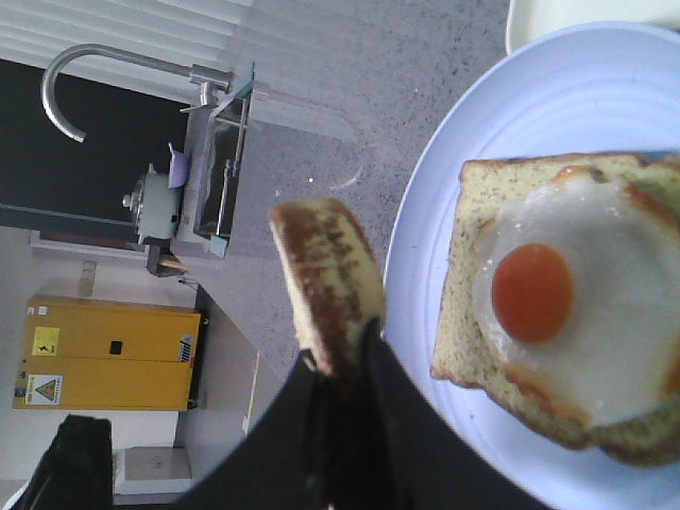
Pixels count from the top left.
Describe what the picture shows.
A tilted view over a grey speckled counter shows a dark gripper with a brown-and-cream piece at its tip, beside a pale plate of bread topped with a fried egg, with a sink area and a yellow-orange cabinet in the background.
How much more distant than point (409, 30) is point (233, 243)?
542 mm.
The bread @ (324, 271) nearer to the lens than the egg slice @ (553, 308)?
yes
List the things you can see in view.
A plate, bread, a fried egg, a dark gripper, a brown-and-cream piece, a grey counter, a curved faucet, a lidded pot and a yellow-orange cabinet with warning labels are in view.
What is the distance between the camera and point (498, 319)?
It's roughly 184 mm from the lens.
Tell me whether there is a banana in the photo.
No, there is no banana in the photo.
